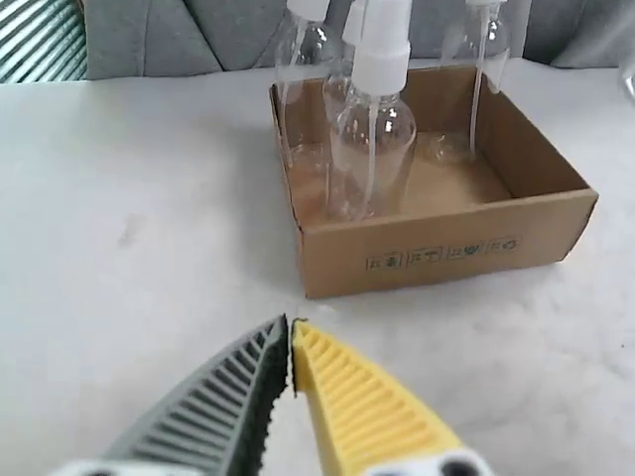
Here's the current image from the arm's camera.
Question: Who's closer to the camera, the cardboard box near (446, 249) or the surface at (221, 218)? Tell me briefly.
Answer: Looks like the cardboard box near (446, 249).

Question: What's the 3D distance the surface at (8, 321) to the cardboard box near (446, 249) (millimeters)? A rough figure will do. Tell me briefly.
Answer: Just about 265 millimeters.

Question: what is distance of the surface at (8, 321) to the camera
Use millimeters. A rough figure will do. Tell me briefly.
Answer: Estimated at 273 millimeters.

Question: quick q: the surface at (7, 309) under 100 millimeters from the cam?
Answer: no

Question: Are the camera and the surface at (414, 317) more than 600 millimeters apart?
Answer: no

